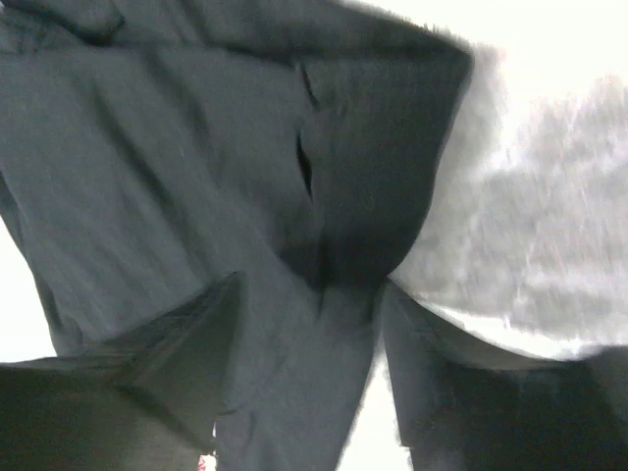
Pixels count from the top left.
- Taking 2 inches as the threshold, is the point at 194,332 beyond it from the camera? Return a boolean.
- true
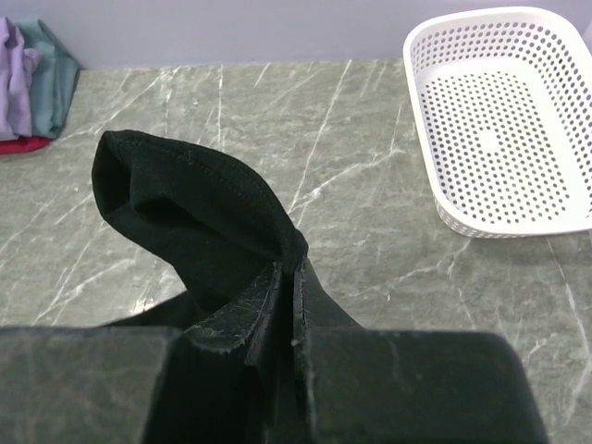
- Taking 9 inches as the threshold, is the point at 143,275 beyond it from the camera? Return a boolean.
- true
